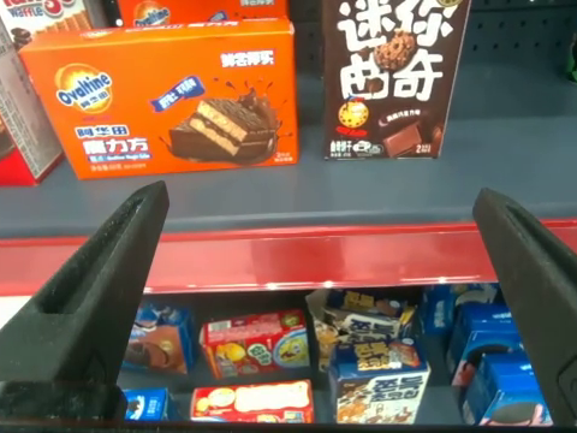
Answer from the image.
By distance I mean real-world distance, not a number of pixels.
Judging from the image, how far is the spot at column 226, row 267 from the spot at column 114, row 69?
14.3 cm
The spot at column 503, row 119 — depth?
33.2 cm
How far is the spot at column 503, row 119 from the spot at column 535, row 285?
28.7 cm
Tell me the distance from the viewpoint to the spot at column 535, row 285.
9.2 cm
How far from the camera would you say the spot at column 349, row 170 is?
28.3 cm
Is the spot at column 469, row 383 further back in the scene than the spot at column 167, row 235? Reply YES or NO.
YES
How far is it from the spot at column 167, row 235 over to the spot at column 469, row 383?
48.8 cm
